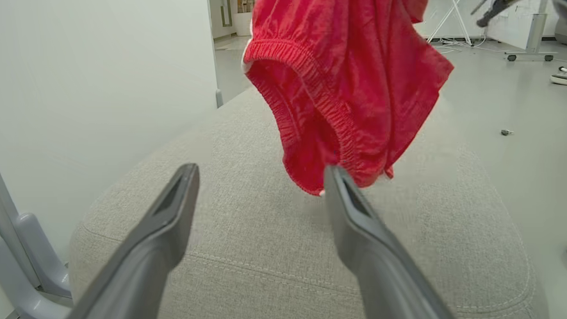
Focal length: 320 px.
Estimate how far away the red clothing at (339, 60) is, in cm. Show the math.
Real size ≈ 14.1 cm
Edges: (246, 74), (432, 47)
Size in pixels = √((432 − 246)² + (74 − 47)²) = 188 px
Distance = focal length × real size ÷ size in pixels = 320 × 14.1 ÷ 188 = 24.0 cm
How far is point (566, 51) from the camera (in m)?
2.45
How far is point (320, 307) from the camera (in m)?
0.28
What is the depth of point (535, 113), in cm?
149.9
